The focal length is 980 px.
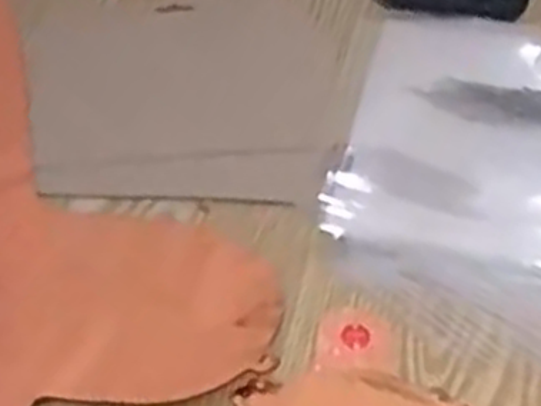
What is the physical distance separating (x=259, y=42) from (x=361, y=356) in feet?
0.902

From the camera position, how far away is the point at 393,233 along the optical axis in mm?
549

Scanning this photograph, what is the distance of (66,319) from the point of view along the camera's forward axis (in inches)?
20.20

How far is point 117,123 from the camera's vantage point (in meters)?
0.625

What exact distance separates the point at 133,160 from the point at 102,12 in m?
0.184

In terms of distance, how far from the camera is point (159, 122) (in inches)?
24.76

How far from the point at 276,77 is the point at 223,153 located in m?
0.081

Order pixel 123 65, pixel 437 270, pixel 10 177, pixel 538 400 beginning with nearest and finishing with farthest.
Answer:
1. pixel 538 400
2. pixel 437 270
3. pixel 10 177
4. pixel 123 65

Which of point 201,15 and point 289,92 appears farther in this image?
point 201,15

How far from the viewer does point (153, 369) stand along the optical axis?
19.43 inches

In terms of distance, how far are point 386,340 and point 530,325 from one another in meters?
0.076

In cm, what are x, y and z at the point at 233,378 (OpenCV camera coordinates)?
(-1.9, 8.7, 49.1)

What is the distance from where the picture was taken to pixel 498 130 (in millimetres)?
599

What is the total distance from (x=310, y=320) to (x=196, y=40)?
0.878ft

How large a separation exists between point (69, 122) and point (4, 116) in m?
0.043

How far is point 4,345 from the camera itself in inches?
19.81

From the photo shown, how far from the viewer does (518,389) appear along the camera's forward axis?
0.488m

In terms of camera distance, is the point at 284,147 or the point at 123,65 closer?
the point at 284,147

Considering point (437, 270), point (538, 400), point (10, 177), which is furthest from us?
point (10, 177)

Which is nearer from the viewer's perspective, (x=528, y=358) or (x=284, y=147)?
(x=528, y=358)

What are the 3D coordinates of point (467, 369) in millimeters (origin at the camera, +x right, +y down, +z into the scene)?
(100, 84, 498)

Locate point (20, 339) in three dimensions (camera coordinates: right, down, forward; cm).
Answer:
(-12.8, 7.0, 50.5)

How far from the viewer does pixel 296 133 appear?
623mm
